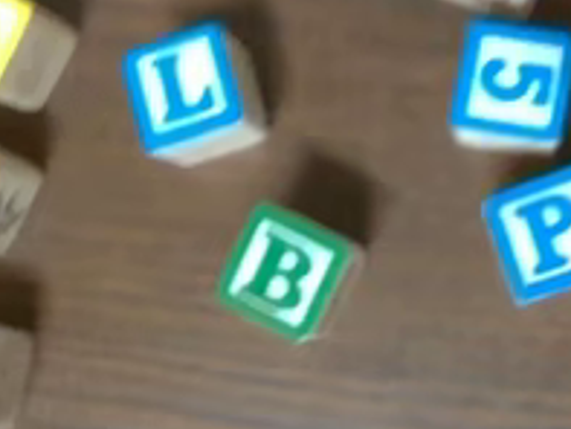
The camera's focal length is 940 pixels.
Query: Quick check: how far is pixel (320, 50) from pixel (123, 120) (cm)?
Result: My estimate is 6.8 cm.
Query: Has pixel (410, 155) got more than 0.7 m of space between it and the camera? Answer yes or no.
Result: No.
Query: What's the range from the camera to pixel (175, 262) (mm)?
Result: I'd say 304 mm.
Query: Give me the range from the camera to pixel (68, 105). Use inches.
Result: 12.5 in or so.
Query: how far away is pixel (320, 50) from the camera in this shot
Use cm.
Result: The camera is 29.7 cm from pixel (320, 50).
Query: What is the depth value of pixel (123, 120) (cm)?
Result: About 31.2 cm from the camera.
